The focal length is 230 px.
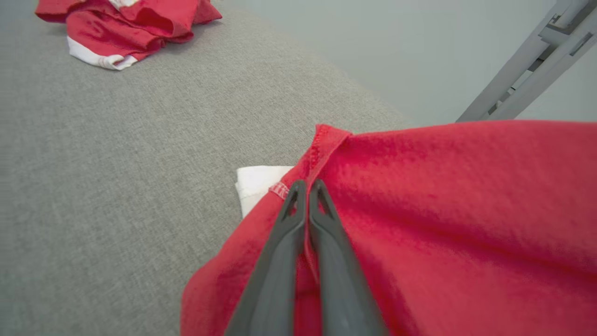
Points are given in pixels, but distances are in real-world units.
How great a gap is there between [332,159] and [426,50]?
52.0 cm

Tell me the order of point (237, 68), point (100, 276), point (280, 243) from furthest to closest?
point (237, 68) → point (100, 276) → point (280, 243)

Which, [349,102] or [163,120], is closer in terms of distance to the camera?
[163,120]

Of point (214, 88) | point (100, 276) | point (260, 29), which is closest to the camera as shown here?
point (100, 276)

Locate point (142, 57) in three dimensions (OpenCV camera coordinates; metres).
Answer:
(-0.151, -0.106, 0.218)

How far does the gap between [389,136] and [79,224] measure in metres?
0.163

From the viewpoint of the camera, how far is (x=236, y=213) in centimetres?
13.8

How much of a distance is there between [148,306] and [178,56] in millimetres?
230

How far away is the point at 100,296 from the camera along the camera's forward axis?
0.101 metres

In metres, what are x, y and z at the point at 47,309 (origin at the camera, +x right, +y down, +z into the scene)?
(-0.111, 0.063, 0.094)

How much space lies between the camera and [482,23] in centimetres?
40.6

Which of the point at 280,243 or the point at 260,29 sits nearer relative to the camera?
the point at 280,243

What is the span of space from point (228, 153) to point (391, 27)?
1.773 ft

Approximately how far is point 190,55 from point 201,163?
15.3cm

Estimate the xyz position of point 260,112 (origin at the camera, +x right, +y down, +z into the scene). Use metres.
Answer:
(-0.034, -0.048, 0.204)

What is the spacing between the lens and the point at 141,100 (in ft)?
0.601

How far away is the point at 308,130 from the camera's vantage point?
20.1cm

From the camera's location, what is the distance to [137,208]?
0.128 m

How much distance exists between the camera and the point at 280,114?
0.683ft

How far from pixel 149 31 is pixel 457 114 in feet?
1.855

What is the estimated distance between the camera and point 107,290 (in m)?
0.103

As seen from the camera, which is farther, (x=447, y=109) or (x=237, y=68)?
(x=447, y=109)

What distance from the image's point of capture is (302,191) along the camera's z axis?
0.093 m
